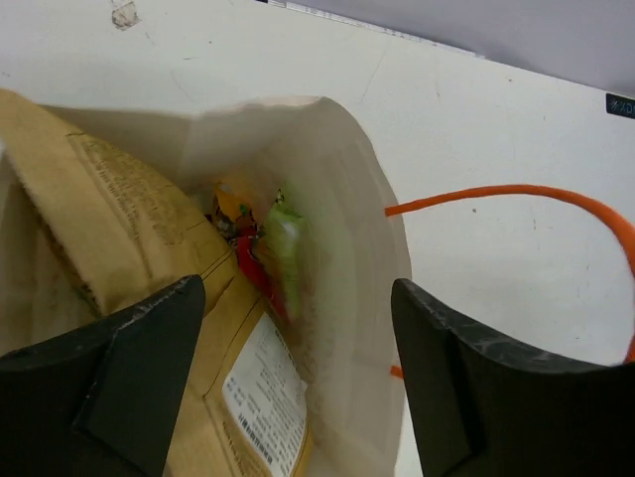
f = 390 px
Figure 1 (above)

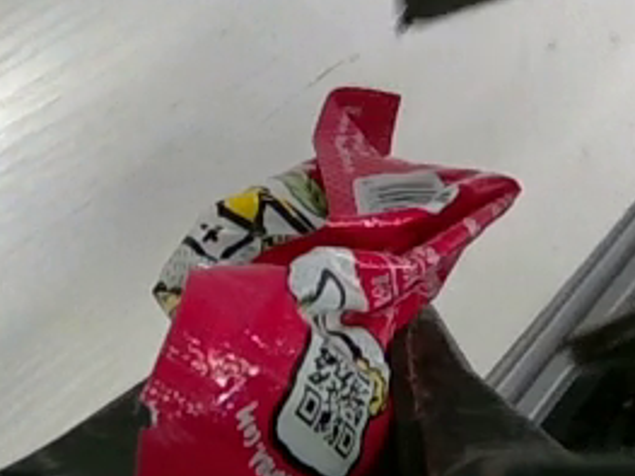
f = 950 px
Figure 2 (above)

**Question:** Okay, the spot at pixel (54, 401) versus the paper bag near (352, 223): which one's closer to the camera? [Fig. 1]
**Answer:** The nearer one is the spot at pixel (54, 401).

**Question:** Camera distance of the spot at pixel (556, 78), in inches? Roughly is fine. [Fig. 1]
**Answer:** It's roughly 23 inches from the lens.

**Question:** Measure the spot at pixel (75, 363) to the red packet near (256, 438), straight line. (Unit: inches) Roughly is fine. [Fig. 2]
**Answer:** That's roughly 7 inches.

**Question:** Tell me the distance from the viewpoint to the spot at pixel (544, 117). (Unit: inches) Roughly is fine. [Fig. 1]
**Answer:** It's roughly 23 inches from the lens.

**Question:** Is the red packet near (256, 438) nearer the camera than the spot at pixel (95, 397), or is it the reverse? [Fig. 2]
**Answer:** It looks like the red packet near (256, 438) is nearer.

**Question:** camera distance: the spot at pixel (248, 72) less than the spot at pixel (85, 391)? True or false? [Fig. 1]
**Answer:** false

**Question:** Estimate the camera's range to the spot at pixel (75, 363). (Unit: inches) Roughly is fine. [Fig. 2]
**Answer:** 10 inches.

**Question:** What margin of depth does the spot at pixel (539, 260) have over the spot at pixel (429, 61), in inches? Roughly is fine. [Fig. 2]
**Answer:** It's 3 inches farther away.

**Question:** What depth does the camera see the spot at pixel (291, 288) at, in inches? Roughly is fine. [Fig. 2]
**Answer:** I'd estimate 3 inches.

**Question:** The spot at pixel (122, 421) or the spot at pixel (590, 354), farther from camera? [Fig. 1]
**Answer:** The spot at pixel (590, 354) is the farther one.

